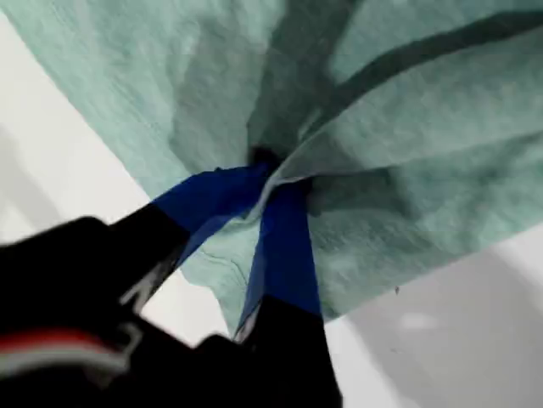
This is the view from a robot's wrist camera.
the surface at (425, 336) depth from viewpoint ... 6.0 in.
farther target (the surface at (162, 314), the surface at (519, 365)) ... The surface at (162, 314).
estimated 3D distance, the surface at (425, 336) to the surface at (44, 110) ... 7.3 in.
